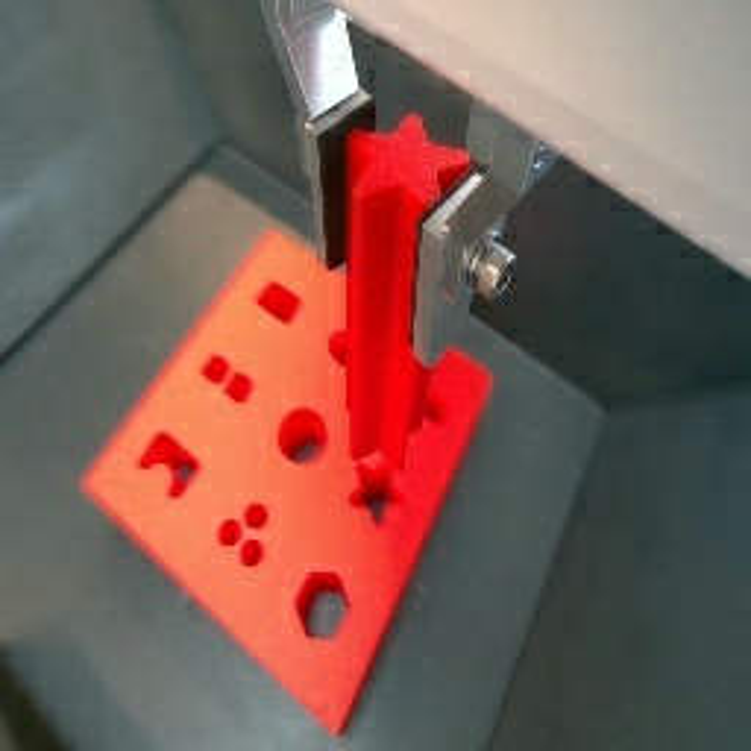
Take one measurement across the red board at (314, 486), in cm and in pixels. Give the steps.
True size ≈ 23.2 cm
Edges: (157, 381), (417, 556)
Size in the image = sqrt((417 - 157)^2 + (556 - 381)^2) = 313 px
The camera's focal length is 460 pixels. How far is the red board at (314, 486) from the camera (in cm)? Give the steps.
Depth = focal length * true size / size in the image = 460 * 23.2 / 313 = 34.1 cm
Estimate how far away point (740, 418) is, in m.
0.329
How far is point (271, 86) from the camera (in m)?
0.478
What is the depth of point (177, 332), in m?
0.451
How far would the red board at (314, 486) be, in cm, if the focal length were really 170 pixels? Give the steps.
Depth = focal length * true size / size in the image = 170 * 23.2 / 313 = 12.6 cm
